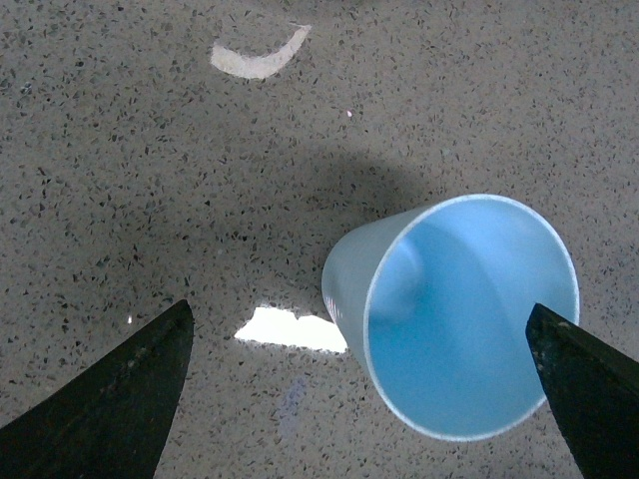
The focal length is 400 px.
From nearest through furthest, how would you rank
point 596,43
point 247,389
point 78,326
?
point 78,326 → point 247,389 → point 596,43

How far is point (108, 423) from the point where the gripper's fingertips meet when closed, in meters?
0.06

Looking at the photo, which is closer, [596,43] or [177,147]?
[177,147]

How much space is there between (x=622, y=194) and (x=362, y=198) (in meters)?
0.18

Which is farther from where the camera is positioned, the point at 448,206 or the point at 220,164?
the point at 220,164

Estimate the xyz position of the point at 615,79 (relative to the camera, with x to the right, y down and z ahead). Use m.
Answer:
(0.184, -0.103, 0.245)

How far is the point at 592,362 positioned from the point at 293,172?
5.54 inches

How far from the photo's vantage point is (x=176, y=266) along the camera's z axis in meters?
0.17

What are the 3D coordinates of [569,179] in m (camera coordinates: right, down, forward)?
(0.150, -0.040, 0.237)

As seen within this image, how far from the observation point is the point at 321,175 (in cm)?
19.3

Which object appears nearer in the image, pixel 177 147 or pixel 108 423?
pixel 108 423

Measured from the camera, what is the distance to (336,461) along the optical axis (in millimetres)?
201

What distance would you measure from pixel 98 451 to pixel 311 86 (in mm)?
169

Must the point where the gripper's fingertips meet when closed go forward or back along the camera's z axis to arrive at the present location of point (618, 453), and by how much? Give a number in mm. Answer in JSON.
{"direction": "back", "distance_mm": 28}

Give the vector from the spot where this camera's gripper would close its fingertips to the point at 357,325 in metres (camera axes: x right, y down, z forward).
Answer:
(0.001, 0.005, 0.015)

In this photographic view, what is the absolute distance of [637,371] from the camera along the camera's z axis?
75 millimetres

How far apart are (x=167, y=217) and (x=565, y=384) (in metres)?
0.15

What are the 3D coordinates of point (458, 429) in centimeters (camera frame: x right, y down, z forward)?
(4.4, 5.8, 12.4)

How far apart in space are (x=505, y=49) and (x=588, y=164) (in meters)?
0.09

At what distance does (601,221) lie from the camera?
0.24 metres

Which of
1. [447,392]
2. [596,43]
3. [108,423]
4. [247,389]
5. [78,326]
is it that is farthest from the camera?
[596,43]

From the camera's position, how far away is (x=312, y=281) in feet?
0.63

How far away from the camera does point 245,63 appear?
0.18 m

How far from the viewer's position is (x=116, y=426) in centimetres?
7.0

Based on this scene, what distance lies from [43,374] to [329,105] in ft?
0.56

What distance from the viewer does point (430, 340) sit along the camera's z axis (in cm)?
17.9

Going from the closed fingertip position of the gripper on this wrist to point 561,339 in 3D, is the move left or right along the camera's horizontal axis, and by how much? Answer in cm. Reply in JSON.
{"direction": "right", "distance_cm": 4.4}
